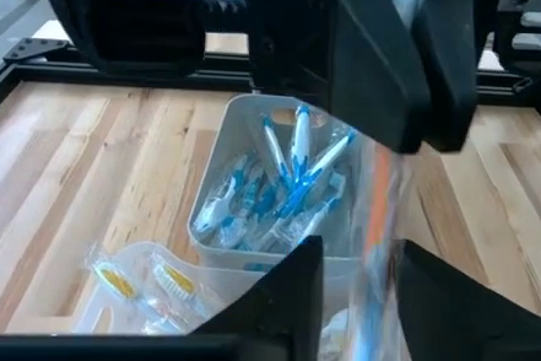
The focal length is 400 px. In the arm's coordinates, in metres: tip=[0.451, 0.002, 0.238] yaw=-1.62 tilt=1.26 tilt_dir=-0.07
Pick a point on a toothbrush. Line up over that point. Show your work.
Toothbrush: at (302, 135)
Spot straight below the gripper: (362, 263)
Gap right in the picture ≈ -0.024 m
Gap up in the picture ≈ 0.272 m
Picture right, in the arm's axes = (cos(yaw), sin(yaw)) = (cos(-1.62), sin(-1.62)) = (-0.049, -0.999)
Picture up, in the arm's axes = (-sin(yaw), cos(yaw)) = (0.999, -0.049)
Move = gap right × picture right + gap up × picture up = -0.024 × (-0.049, -0.999) + 0.272 × (0.999, -0.049) = (0.273, 0.011) m
New position = tip + move = (0.451, 0.002) + (0.273, 0.011) = (0.724, 0.013) m
Length of the move = √(0.273² + 0.011²) = 0.273 m
Already lined up (within 0.02 m)? 0.273 ≥ 0.02, so no
